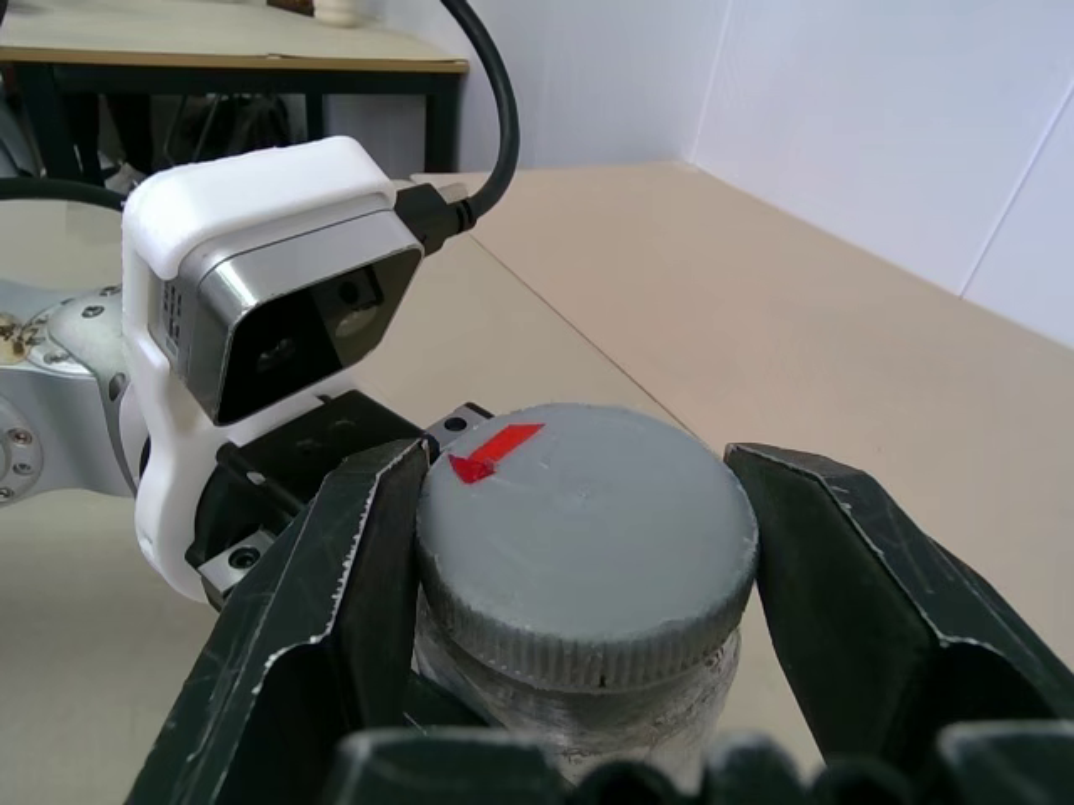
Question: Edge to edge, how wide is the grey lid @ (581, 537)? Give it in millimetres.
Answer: 44

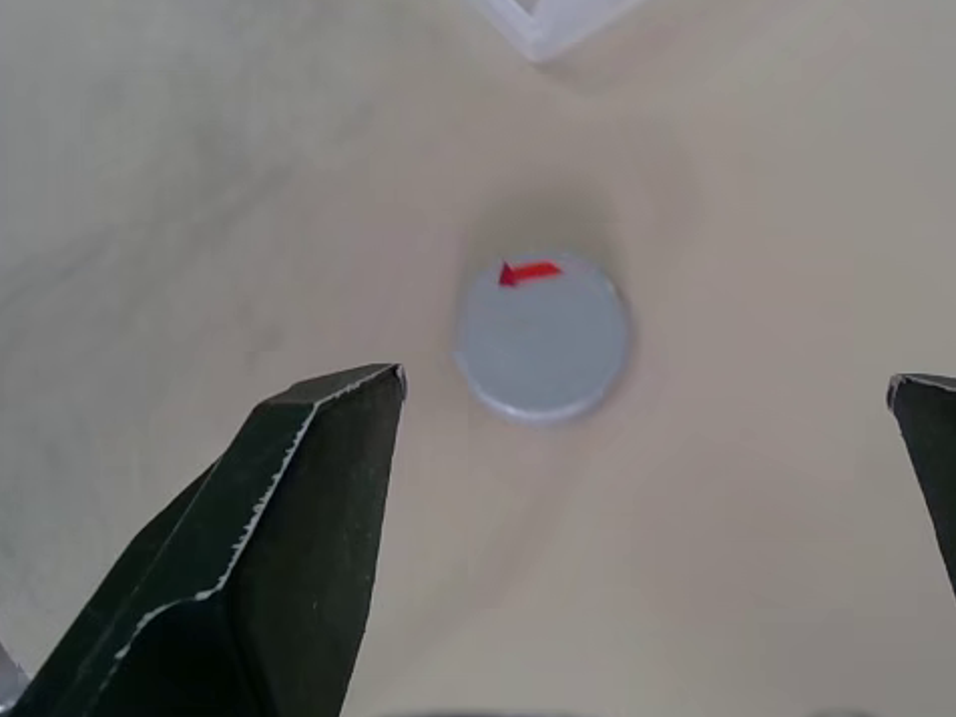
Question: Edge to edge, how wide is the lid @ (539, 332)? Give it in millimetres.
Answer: 52

